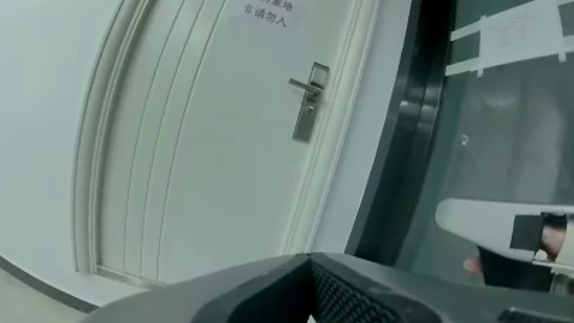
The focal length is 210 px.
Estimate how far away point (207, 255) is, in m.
0.824
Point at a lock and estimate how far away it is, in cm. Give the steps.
Pixel: (309, 104)
Edges: (293, 132), (314, 62)
Span in the image = √((314 - 293)² + (132 - 62)²) = 73 px
Physical span ≈ 31.1 cm
Distance from the camera = focal length × physical span / span in the image = 210 × 31.1 / 73 = 89.5 cm
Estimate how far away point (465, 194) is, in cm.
65.7
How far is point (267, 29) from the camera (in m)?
0.806
